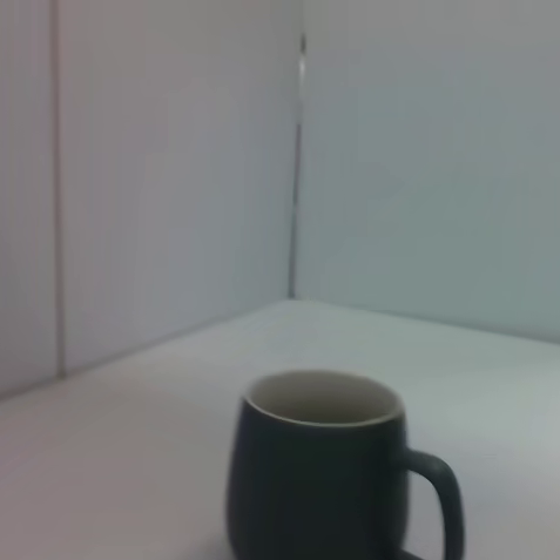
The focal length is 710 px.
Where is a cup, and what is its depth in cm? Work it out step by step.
Position in the image: (324, 460)
Opposite edges: (231, 467), (449, 467)
Apparent span = 449 - 231 = 218 px
Real span ≈ 10.3 cm
Depth = focal length * real span / apparent span = 710 * 10.3 / 218 = 33.5 cm
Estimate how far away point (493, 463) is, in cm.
50.1
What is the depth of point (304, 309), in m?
0.907
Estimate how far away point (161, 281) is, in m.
0.697
